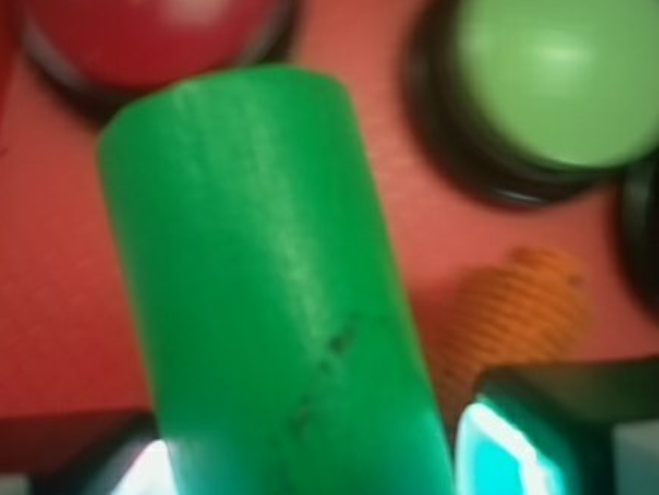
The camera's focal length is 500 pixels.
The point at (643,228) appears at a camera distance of 16.6 centimeters.
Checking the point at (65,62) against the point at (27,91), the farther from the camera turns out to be the point at (27,91).
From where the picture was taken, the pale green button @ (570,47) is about 13.8 centimeters away.
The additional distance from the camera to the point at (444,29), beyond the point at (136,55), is 2.4 centimeters.
